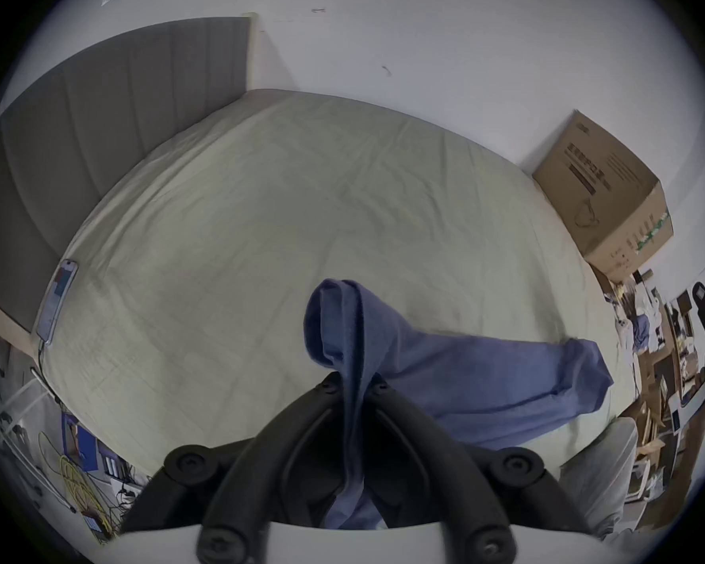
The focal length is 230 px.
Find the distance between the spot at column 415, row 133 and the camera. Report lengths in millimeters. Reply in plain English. Measured from the camera, the spot at column 415, row 133 is 643 mm away.
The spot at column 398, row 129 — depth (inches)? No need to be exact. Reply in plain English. Looking through the camera, the spot at column 398, row 129 is about 24 in away.
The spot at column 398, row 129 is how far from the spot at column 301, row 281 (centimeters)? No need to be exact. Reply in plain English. Between the spot at column 301, row 281 and the spot at column 398, row 129, the distance is 65 cm.
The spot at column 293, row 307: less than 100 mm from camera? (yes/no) No
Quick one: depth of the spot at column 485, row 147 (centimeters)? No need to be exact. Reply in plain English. The spot at column 485, row 147 is at a depth of 85 cm.
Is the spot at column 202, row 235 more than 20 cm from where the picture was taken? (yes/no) Yes
